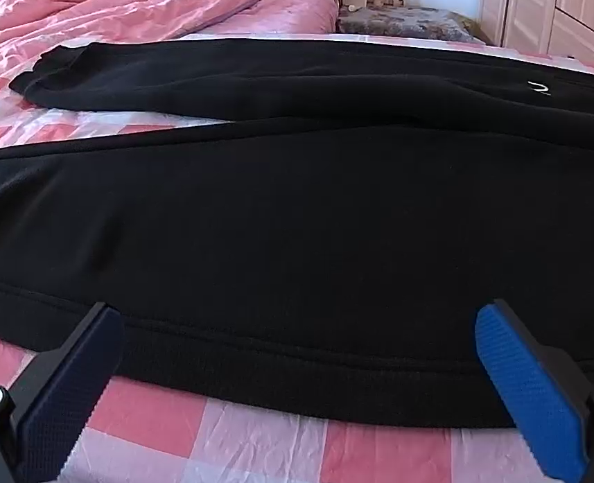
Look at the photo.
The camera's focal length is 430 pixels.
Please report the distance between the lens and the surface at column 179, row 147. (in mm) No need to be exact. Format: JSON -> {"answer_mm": 343}
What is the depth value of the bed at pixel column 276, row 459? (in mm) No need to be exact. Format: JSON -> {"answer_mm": 168}
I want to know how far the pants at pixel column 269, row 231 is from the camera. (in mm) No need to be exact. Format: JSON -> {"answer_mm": 269}
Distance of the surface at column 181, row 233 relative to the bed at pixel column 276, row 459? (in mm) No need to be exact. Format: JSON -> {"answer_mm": 154}
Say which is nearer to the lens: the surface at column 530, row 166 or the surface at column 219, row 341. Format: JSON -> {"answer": "surface at column 219, row 341"}
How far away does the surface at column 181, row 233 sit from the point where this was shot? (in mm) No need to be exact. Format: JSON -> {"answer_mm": 267}
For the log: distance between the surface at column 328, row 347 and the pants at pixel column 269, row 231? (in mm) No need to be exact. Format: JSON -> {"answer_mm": 91}
